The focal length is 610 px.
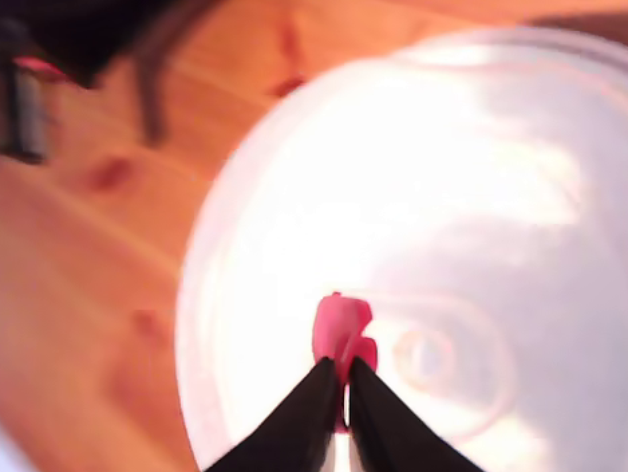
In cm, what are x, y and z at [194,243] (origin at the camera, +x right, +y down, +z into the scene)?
(-5.7, 0.4, 29.2)

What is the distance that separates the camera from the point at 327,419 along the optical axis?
104 mm

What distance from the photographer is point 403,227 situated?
8.78 inches

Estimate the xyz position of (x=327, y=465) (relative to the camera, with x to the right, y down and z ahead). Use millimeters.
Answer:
(2, 41, 107)

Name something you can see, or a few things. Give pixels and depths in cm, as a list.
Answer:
- translucent plastic dome (484, 260): 20.5 cm

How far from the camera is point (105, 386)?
346 millimetres

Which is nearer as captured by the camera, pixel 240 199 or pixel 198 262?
pixel 240 199

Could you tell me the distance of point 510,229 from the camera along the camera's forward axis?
0.20 meters

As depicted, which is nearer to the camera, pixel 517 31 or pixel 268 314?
pixel 517 31

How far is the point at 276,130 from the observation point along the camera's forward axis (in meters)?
0.25

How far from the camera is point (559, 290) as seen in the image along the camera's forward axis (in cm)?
19.0

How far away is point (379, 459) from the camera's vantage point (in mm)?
88

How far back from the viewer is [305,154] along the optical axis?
0.24 metres

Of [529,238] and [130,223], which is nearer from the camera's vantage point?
[529,238]

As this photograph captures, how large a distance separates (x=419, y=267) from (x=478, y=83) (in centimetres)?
6.7

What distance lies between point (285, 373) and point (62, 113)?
220 millimetres

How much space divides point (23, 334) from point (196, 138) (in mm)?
199

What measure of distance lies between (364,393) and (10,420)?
0.38m
